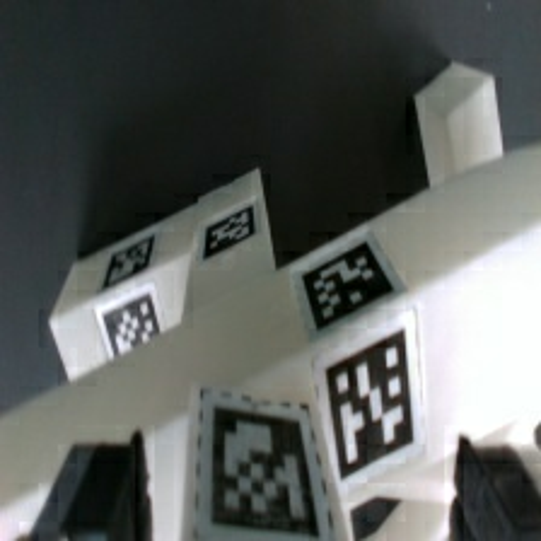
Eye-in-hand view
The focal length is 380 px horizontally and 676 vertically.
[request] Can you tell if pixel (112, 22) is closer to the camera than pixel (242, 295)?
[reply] No
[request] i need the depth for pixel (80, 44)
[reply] Roughly 0.159 m
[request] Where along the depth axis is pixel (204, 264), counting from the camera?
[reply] Roughly 0.139 m
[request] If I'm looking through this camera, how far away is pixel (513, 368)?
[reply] Roughly 0.096 m
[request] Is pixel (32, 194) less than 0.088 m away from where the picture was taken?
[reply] No
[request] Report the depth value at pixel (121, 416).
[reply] Roughly 0.097 m
